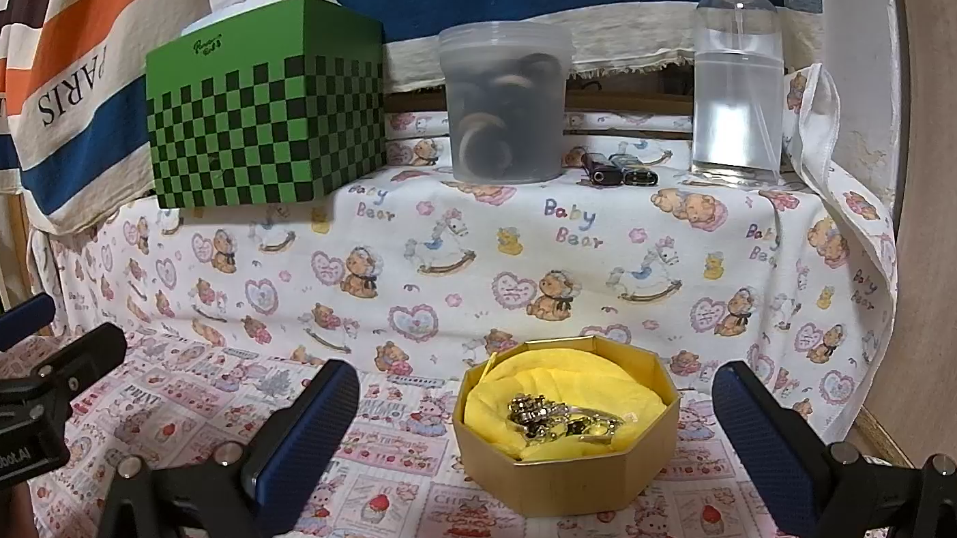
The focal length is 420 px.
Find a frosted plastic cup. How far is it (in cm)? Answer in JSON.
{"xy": [504, 72], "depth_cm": 24.3}
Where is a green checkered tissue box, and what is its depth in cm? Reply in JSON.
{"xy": [261, 103], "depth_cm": 21.1}
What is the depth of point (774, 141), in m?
0.26
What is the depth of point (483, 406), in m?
0.21
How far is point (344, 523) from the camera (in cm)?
15.9
